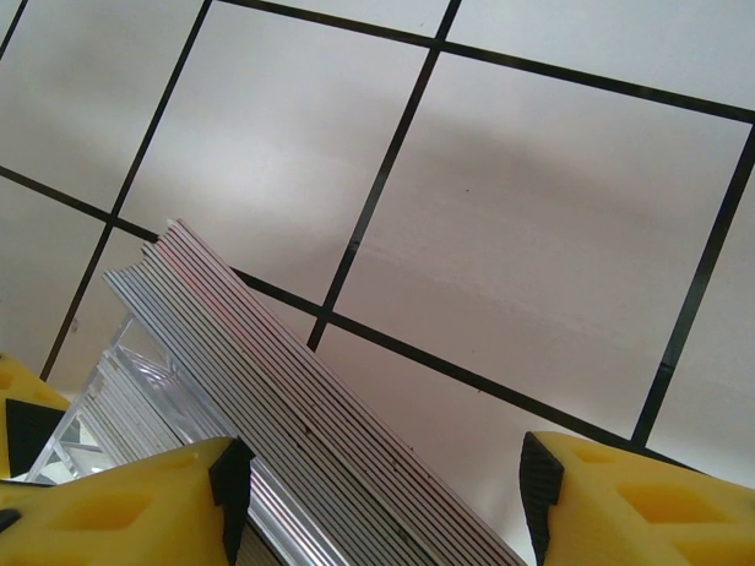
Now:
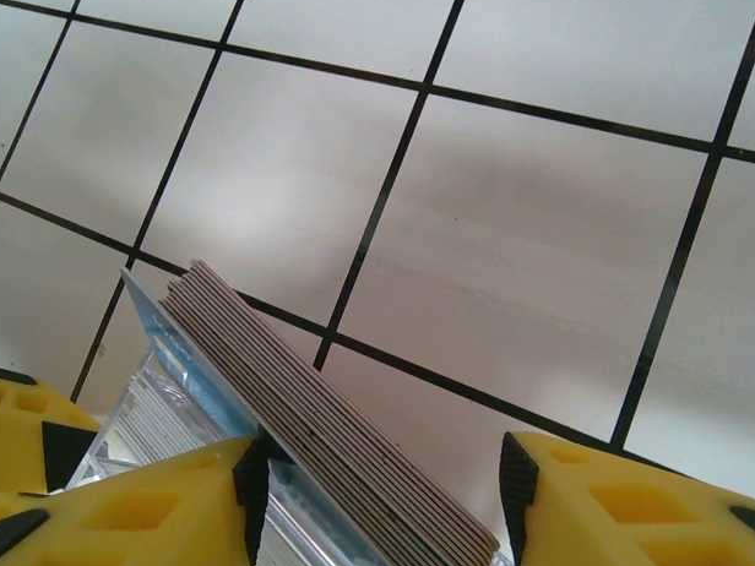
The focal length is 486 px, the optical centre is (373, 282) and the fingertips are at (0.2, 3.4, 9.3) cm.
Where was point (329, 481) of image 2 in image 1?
[325, 486]
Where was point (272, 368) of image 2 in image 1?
[262, 350]
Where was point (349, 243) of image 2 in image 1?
[345, 223]
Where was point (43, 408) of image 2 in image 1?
[8, 385]
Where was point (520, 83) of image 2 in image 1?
[535, 43]
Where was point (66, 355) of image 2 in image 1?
[36, 330]
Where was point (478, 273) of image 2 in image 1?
[486, 258]
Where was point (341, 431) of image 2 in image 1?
[343, 429]
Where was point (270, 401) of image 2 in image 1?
[258, 389]
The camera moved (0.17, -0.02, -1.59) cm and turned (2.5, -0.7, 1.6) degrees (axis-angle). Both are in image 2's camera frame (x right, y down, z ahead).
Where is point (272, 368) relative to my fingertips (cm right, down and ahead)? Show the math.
Match in image 1: (262, 350)
Lens distortion: small
With the camera's turn undone = (262, 350) rotated by (-2.5, 0.7, -1.6) degrees = (270, 375)
Parallax in y = 375 - 368 = 7 px, too small to triangulate
Depth: about 9.4 cm
Right of the camera = (x - centre x) * depth / focal length = (272 - 373) * 9.4 / 486 = -2.0 cm
Down from the camera = (y - centre y) * depth / focal length = (368 - 282) * 9.4 / 486 = 1.7 cm
Offset = (right, down, depth) - fingertips = (-2.0, 1.7, 9.4) - (0.2, 3.4, 9.3) = (-2.2, -1.7, 0.1) cm
Would closing now pinch that exact spot? maybe
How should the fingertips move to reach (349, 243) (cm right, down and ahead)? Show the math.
Match in image 1: (345, 223)
Lens distortion: small
With the camera's turn undone = (345, 223) rotated by (-2.5, 0.7, -1.6) degrees = (350, 245)
Parallax in y = 245 - 243 = 2 px, too small to triangulate
Depth: about 18.2 cm
Right of the camera = (x - centre x) * depth / focal length = (349 - 373) * 18.2 / 486 = -0.9 cm
Down from the camera = (y - centre y) * depth / focal length = (243 - 282) * 18.2 / 486 = -1.5 cm
Offset = (right, down, depth) - fingertips = (-0.9, -1.5, 18.2) - (0.2, 3.4, 9.3) = (-1.1, -4.9, 8.9) cm
Would closing now pinch that exact spot? no
